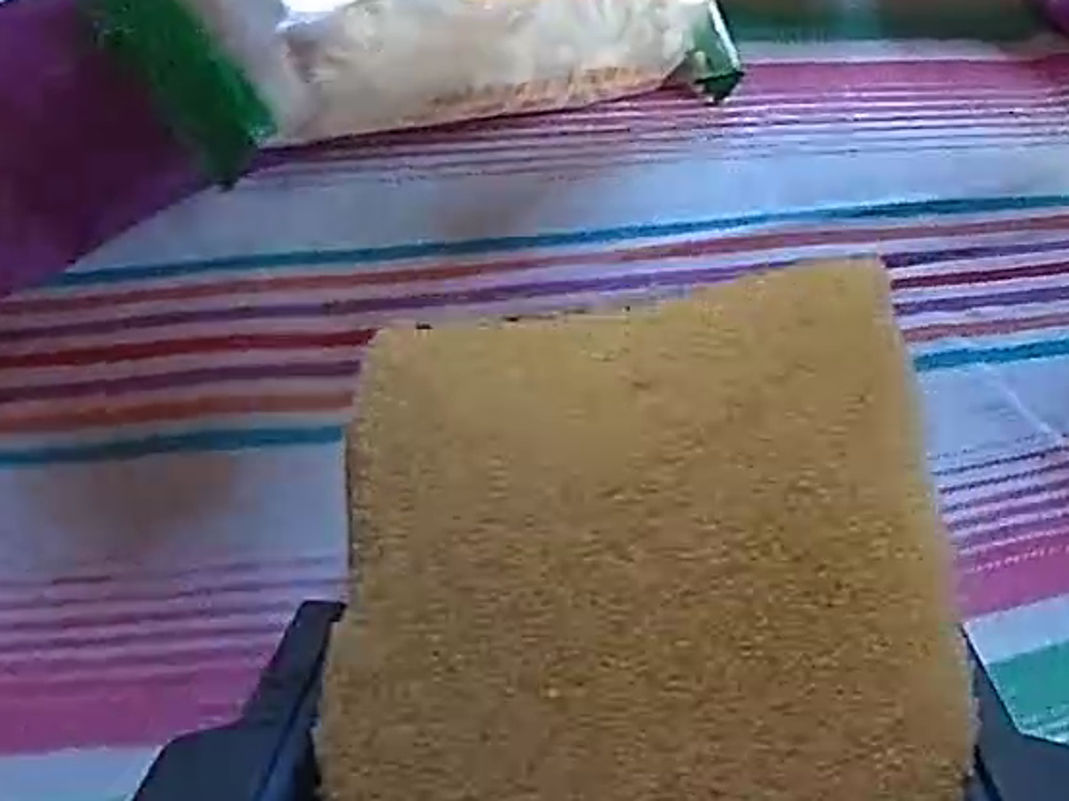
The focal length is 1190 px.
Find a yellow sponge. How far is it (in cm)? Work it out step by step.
Location: (646, 699)
Endpoints: (323, 697), (951, 601)
Span in the image = sqrt((951 - 323)**2 + (697 - 601)**2) = 635 px
True span ~ 5.4 cm
Distance = focal length * true span / span in the image = 1190 * 5.4 / 635 = 10.1 cm
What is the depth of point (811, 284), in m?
0.118
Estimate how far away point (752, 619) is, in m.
0.097
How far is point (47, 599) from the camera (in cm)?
12.4
